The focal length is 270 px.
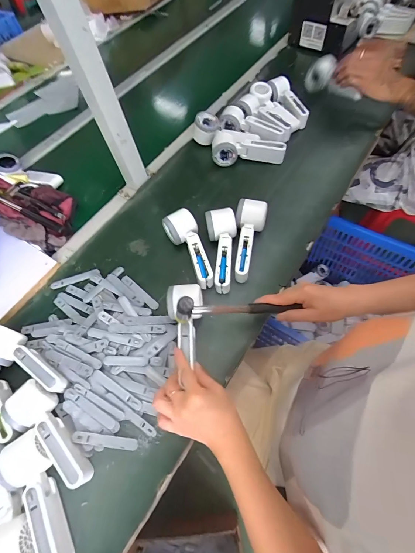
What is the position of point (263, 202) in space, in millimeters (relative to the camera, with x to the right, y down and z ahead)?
(110, -144, 535)

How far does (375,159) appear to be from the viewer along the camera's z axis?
89.1 centimetres

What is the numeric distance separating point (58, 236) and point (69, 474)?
0.434m

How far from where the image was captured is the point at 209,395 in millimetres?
364

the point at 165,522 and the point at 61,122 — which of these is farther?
the point at 61,122

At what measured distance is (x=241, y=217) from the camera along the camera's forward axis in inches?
21.54

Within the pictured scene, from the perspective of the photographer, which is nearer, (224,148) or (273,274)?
(273,274)

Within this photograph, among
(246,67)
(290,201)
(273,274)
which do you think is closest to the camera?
(273,274)

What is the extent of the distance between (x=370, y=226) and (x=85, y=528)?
1148mm

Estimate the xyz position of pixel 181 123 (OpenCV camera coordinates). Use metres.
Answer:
(-0.177, -1.057, 1.887)

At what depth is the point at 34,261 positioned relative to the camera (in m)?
0.570

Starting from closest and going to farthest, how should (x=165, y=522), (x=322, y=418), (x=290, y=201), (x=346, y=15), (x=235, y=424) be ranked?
(x=322, y=418), (x=235, y=424), (x=290, y=201), (x=165, y=522), (x=346, y=15)

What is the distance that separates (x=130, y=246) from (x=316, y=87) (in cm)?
69.7

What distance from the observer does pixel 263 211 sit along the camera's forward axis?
53.7 cm

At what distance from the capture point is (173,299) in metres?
0.468

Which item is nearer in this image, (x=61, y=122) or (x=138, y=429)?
(x=138, y=429)

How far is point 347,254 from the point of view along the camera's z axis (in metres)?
1.097

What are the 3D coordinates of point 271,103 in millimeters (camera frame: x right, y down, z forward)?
(169, -455, 722)

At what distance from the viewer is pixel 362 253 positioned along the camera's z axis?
3.465ft

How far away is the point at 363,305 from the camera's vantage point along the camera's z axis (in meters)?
0.404

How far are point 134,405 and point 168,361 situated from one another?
8.1 centimetres

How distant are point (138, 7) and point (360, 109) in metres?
1.209

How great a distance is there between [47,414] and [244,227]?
1.445 feet
